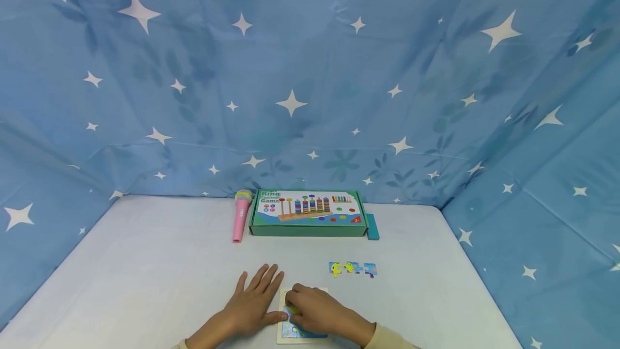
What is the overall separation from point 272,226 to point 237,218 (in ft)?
0.351

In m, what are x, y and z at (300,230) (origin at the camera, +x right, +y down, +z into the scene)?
(-0.015, 0.165, 0.608)

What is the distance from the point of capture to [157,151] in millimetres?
588

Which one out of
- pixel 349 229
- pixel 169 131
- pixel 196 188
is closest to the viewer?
pixel 169 131

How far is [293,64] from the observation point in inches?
16.14

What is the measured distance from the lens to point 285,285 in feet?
1.698

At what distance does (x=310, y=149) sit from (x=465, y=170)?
42.0 cm

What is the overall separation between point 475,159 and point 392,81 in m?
0.334

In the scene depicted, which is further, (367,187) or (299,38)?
(367,187)

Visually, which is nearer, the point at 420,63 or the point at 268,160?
the point at 420,63

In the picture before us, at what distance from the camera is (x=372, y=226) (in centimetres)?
64.6

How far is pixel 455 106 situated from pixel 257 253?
59.2 centimetres

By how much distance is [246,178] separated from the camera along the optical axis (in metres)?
0.658

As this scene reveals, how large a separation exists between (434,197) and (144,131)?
83.0cm

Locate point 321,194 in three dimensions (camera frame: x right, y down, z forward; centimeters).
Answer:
(4.6, 6.7, 69.1)

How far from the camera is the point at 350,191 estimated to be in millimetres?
709

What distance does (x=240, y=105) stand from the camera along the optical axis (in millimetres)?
476

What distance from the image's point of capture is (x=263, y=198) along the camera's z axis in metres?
0.664

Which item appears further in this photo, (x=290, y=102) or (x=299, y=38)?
(x=290, y=102)

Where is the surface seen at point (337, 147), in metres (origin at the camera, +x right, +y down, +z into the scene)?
(0.079, -0.077, 0.583)

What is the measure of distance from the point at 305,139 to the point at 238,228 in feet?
1.054

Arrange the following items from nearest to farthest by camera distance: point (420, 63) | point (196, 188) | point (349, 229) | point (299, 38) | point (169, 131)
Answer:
point (299, 38) < point (420, 63) < point (169, 131) < point (349, 229) < point (196, 188)

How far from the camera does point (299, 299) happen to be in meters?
0.434
